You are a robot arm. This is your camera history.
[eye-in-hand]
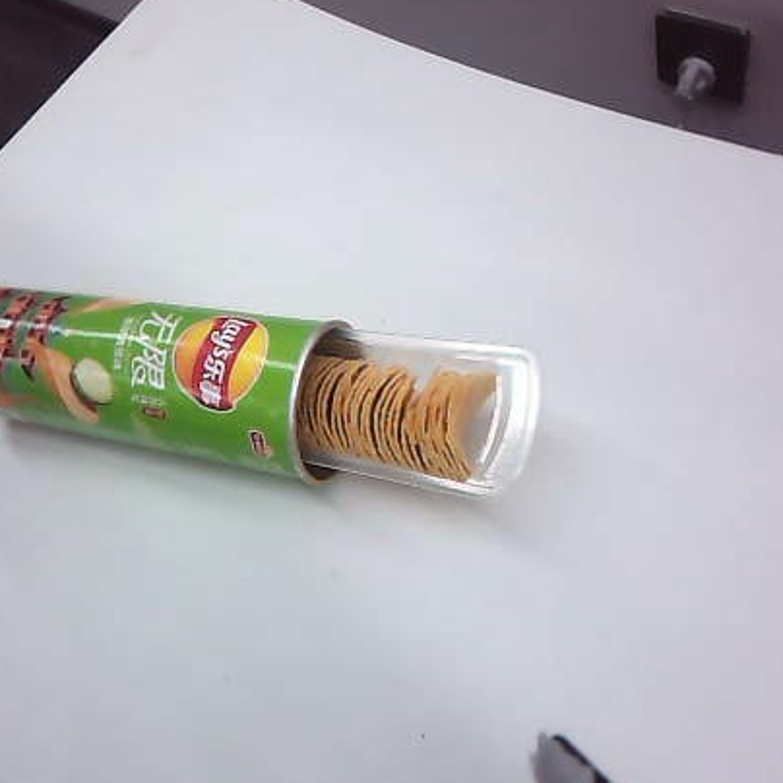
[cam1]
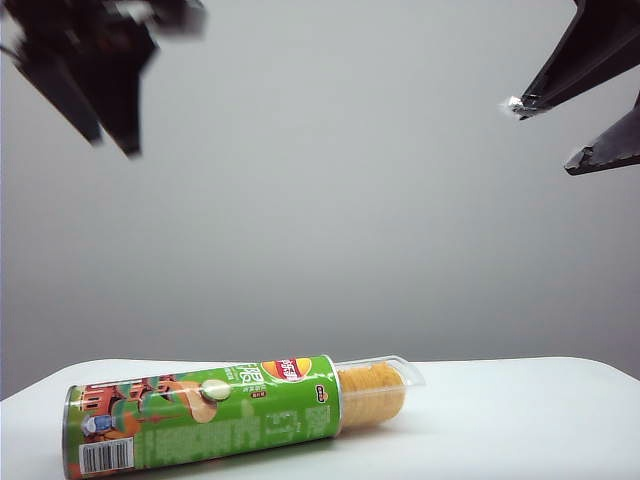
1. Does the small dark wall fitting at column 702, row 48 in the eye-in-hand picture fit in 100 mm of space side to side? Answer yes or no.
Yes.
